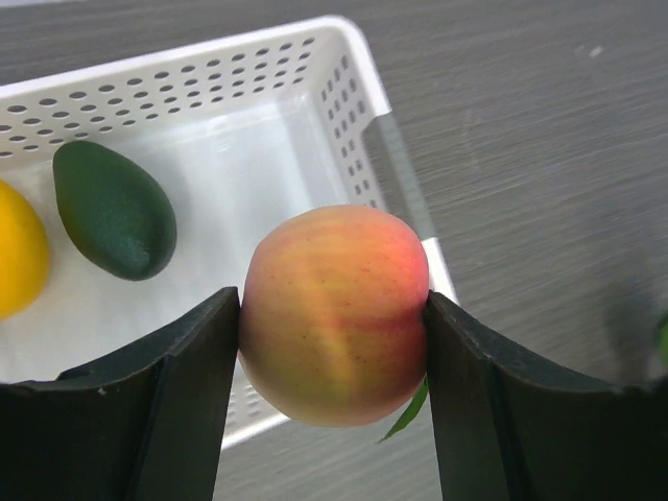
Which is nearer to the camera, would you say: the point at (133, 362) or the point at (611, 326)? the point at (133, 362)
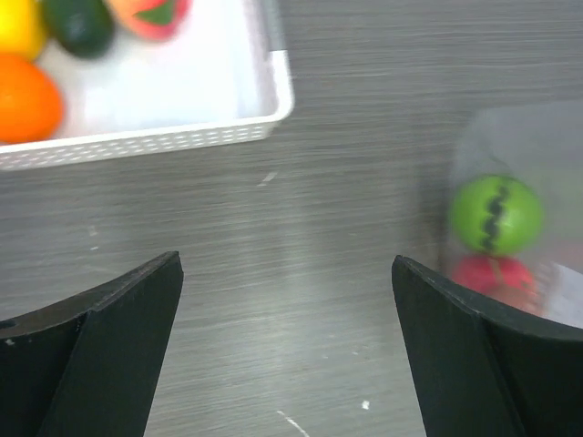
Which is nearer to the camera, would you say: the point at (182, 249) or the point at (429, 307)? the point at (429, 307)
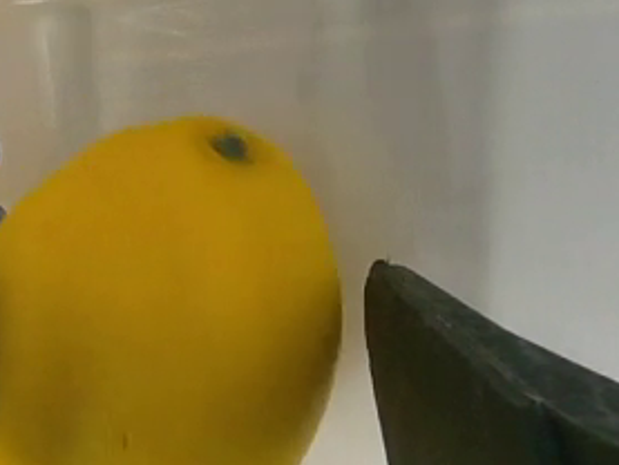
Which is nearer to the camera, would you say: the point at (499, 88) or the point at (296, 387)? the point at (296, 387)
